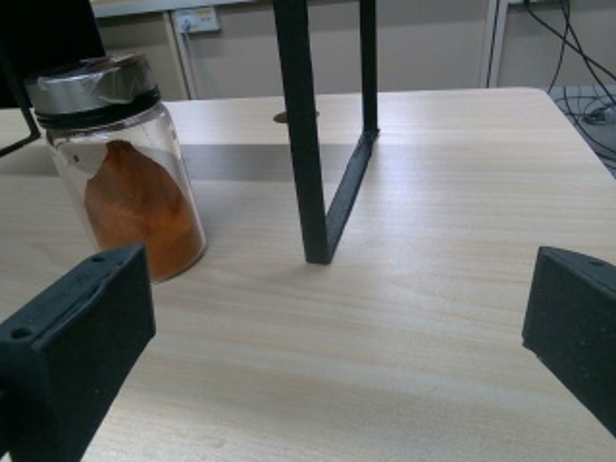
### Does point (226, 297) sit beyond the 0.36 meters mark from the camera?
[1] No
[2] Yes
1

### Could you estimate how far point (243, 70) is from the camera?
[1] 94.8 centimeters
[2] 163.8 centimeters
2

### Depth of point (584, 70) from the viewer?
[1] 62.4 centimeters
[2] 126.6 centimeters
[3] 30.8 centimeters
2

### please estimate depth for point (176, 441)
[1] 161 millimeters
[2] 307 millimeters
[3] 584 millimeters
1

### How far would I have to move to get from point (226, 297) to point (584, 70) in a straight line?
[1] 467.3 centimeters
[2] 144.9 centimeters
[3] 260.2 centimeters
2

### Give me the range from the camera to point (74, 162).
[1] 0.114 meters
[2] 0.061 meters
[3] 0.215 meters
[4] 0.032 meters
3

